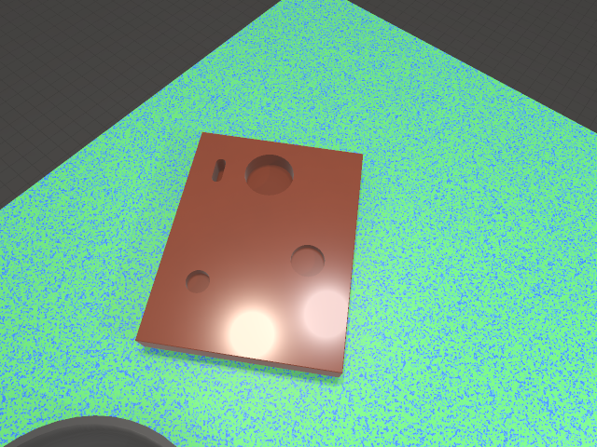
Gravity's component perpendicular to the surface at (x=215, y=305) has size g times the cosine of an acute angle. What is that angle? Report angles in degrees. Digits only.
0
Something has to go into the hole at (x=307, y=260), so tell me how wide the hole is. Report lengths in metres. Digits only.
0.025
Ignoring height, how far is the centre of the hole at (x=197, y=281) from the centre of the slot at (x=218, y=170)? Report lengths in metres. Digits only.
0.093
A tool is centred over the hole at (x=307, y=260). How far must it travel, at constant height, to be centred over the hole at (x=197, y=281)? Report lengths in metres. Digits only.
0.078
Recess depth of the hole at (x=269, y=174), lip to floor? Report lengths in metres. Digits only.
0.014
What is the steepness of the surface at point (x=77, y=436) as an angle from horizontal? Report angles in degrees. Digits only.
61
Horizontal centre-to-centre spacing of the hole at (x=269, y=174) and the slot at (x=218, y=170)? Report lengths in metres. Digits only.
0.040
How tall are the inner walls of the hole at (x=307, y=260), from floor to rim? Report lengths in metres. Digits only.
0.005
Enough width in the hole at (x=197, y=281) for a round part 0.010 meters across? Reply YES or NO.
YES
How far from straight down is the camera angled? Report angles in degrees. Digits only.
27
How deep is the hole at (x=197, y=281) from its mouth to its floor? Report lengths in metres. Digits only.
0.007
